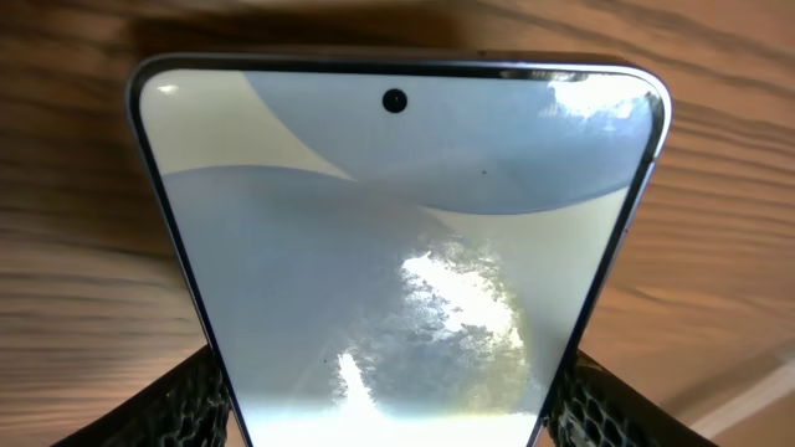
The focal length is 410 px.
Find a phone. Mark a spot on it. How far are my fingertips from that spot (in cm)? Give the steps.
Where the fingertips would meet: pixel (394, 367), depth ≈ 9.5 cm
Phone: pixel (399, 191), depth ≈ 5.9 cm
Forward = object depth - fingertip depth = 5.9 - 9.5 = -3.6 cm
Right of the fingertips ≈ 0.1 cm
Down from the fingertips ≈ -3.8 cm
Total distance = √(forward² + right² + down²) = √((-3.6)² + 0.1² + (-3.8)²) = 5.2 cm
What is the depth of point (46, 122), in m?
0.065
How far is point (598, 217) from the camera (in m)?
0.063
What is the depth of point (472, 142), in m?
0.055
